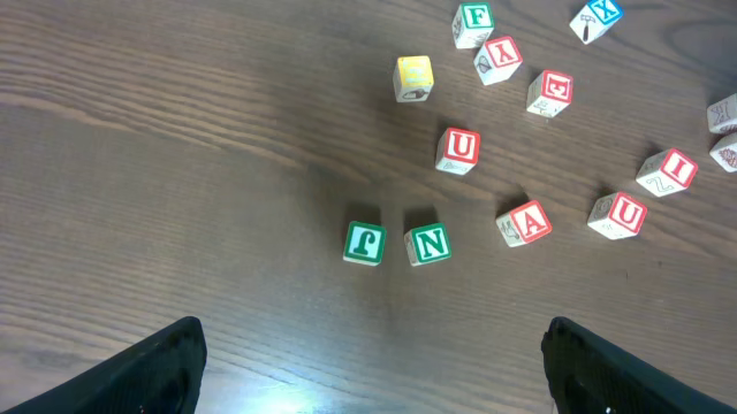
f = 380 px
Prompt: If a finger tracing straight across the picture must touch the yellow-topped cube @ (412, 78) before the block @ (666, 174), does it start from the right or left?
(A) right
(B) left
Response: B

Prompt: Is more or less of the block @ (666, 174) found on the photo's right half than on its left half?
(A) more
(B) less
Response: A

